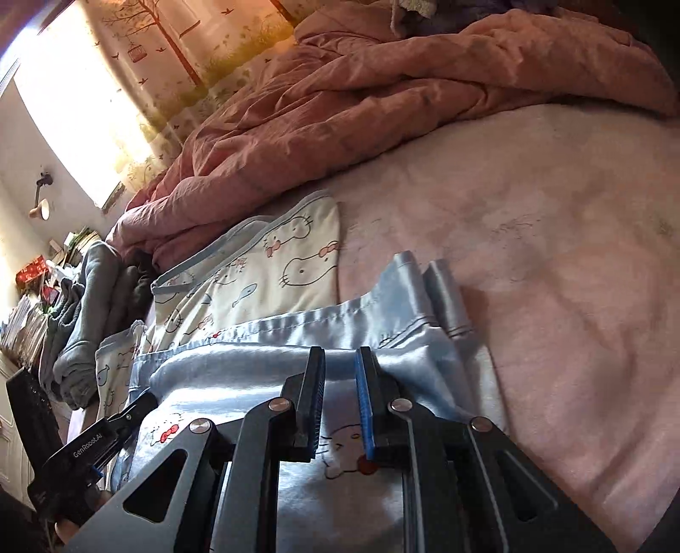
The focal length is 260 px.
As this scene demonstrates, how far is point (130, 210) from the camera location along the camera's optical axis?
38.6cm

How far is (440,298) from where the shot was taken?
0.106 m

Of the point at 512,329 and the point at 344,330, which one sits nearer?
the point at 512,329

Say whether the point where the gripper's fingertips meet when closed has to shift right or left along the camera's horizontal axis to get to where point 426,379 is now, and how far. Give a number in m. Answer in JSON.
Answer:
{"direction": "right", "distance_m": 0.030}

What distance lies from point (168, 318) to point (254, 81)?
0.777m

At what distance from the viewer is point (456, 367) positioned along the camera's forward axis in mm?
87

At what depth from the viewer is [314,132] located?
9.71 inches

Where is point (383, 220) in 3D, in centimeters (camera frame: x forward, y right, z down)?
(19.1, 3.3, -5.0)

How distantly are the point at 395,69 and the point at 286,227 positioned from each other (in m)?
0.248

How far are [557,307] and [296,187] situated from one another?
30.3 centimetres

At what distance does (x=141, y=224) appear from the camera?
0.342 metres

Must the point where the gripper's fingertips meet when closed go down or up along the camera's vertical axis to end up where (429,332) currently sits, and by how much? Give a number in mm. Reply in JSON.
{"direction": "up", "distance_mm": 19}

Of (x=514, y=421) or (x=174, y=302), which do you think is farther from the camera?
(x=174, y=302)

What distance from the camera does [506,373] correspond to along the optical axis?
8.5 centimetres

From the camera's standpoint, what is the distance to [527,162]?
0.493 ft

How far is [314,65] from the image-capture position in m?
0.462

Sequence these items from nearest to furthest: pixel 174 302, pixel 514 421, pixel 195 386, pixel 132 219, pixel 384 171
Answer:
pixel 514 421
pixel 195 386
pixel 384 171
pixel 174 302
pixel 132 219

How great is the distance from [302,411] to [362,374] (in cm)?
2.7

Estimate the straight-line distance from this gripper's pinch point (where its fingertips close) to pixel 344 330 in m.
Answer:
0.015

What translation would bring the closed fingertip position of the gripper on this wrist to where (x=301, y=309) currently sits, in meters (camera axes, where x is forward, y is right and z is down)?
(0.037, -0.026, -0.022)

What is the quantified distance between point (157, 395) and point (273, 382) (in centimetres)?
14.1

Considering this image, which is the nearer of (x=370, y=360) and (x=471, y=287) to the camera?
(x=370, y=360)

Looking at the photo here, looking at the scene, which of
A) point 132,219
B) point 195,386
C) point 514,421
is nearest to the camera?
point 514,421

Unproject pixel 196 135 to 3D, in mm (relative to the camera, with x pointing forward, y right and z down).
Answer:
(384, -274, -289)

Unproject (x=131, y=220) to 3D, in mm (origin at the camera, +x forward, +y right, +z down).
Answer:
(354, -382, -122)

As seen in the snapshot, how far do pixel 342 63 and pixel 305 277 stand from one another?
313 millimetres

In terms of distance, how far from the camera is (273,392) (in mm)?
125
